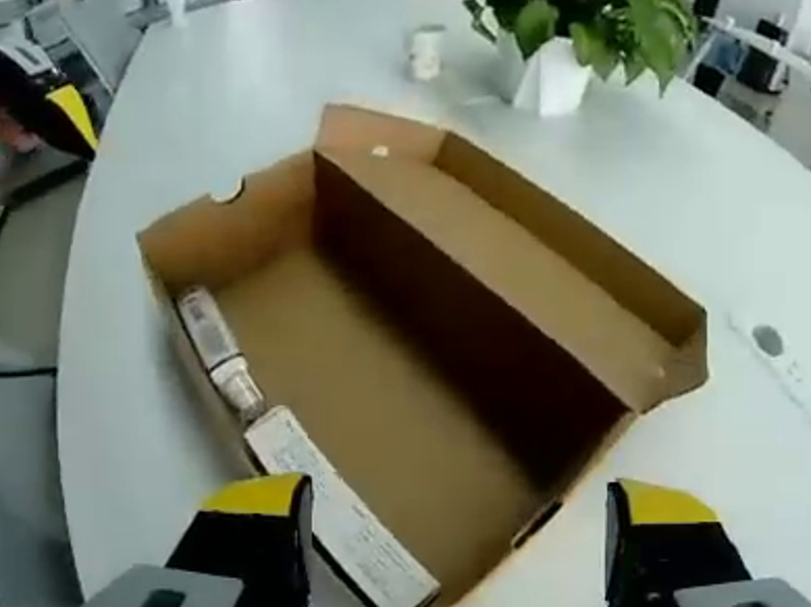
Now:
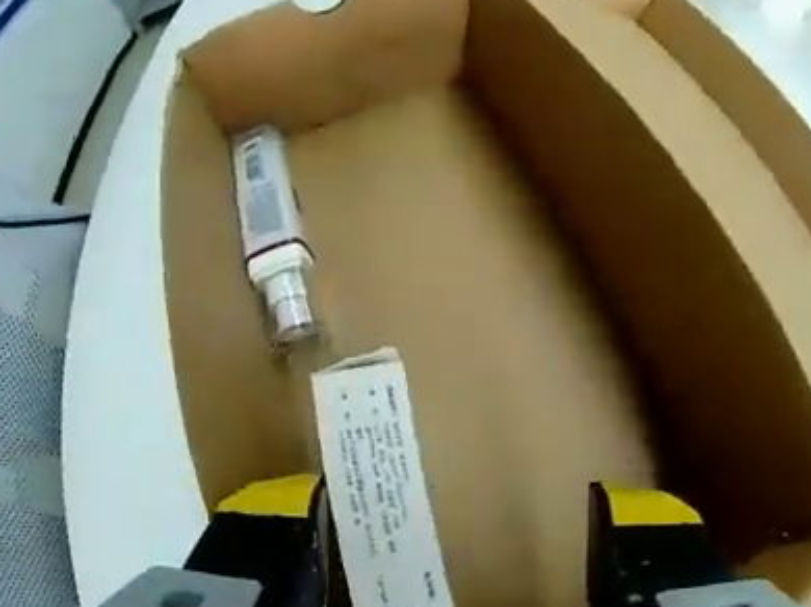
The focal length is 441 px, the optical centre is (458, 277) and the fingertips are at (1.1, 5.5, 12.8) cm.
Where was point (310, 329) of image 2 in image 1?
[260, 404]
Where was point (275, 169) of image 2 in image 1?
[213, 313]
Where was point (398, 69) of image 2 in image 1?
[279, 235]
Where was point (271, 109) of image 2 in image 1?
[201, 273]
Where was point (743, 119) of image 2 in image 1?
[525, 218]
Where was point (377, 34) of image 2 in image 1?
[264, 213]
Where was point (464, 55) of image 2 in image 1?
[319, 217]
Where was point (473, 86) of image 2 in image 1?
[330, 240]
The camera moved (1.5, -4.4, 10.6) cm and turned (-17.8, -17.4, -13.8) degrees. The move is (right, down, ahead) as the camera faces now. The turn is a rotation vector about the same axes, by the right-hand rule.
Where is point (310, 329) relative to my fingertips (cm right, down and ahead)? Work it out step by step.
In image 1: (260, 404)
Lens distortion: too large to triangulate
Depth by eye: about 17.4 cm
Right of the camera: about -6.1 cm
Down from the camera: about 2.2 cm
From the fingertips = (right, down, depth) - fingertips = (-6.1, 2.2, 17.4) - (1.1, 5.5, 12.8) = (-7.2, -3.3, 4.6) cm
Between the fingers? no
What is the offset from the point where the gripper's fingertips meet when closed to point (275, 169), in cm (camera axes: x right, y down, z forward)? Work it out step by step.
In image 1: (213, 313)
Lens distortion: too large to triangulate
Depth by eye: about 19.4 cm
Right of the camera: about -8.8 cm
Down from the camera: about -5.2 cm
From the fingertips = (right, down, depth) - fingertips = (-8.8, -5.2, 19.4) - (1.1, 5.5, 12.8) = (-9.9, -10.7, 6.6) cm
Between the fingers? no
